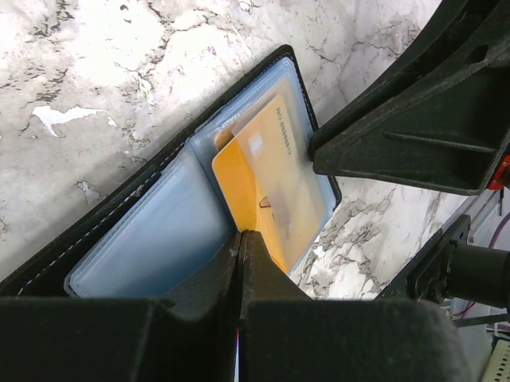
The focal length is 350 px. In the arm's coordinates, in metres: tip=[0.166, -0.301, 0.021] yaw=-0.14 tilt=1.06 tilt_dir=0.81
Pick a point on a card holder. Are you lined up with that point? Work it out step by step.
Card holder: pixel (37, 278)
Going straight down, the gripper lands at: (221, 233)
Offset right in the image ~ -0.075 m
Offset up in the image ~ -0.003 m
Image right, in the arm's axes = (cos(yaw), sin(yaw)) = (cos(-0.14), sin(-0.14)) = (0.990, -0.140)
Image up, in the arm's axes = (-sin(yaw), cos(yaw)) = (0.140, 0.990)
Move = offset right * image right + offset up * image up = -0.075 * (0.990, -0.140) + (-0.003) * (0.140, 0.990) = (-0.075, 0.008) m
New position = tip + move = (0.166, -0.301) + (-0.075, 0.008) = (0.091, -0.293) m
Distance to move = sqrt((-0.075)**2 + 0.008**2) = 0.075 m
Lined up (within 0.02 m)? 0.075 >= 0.02, so no
